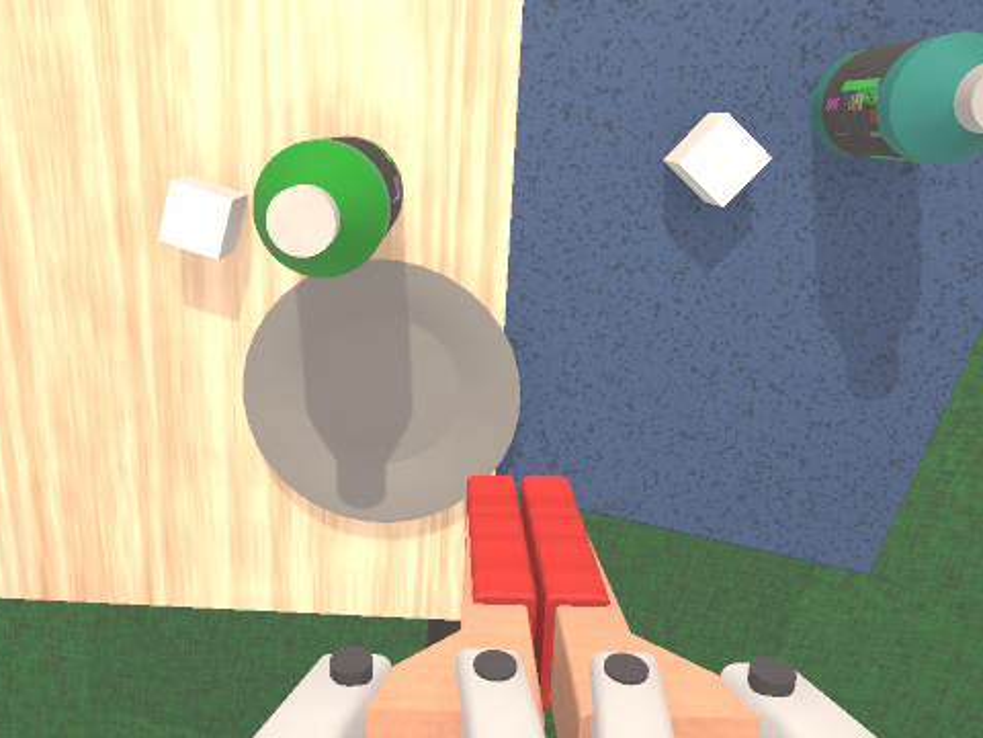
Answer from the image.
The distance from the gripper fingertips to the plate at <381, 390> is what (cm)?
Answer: 38.6
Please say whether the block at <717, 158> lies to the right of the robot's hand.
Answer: Yes.
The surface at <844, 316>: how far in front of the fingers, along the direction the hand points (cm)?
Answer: 36.8
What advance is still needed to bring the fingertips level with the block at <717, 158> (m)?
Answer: 0.333
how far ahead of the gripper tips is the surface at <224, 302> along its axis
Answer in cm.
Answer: 37.4
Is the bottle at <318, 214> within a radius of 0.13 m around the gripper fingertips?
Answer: No.
